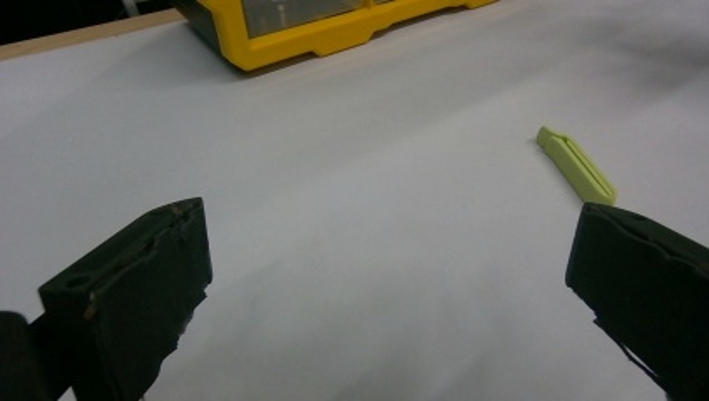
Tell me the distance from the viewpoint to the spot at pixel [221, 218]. about 18.5 centimetres
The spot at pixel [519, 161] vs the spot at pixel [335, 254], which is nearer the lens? the spot at pixel [335, 254]
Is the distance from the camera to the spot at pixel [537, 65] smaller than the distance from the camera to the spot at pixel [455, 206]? no
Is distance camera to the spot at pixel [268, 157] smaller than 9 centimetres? no
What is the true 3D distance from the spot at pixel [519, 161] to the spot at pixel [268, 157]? about 15.2 centimetres
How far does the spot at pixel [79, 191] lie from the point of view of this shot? about 19.5 centimetres
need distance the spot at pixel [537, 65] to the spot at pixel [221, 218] about 27.7 centimetres
